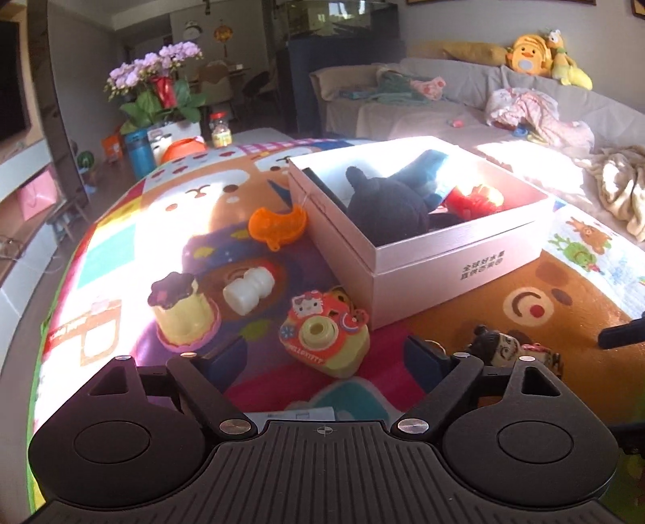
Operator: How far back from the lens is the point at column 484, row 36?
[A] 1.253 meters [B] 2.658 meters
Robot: A
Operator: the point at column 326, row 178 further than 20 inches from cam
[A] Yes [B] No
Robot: B
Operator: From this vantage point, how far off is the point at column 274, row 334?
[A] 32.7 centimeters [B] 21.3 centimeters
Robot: B
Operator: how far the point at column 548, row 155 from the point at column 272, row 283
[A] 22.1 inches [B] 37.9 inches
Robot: B
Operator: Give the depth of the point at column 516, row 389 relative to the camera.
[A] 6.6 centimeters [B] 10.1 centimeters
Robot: A
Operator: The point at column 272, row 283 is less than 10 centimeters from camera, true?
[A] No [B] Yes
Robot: A
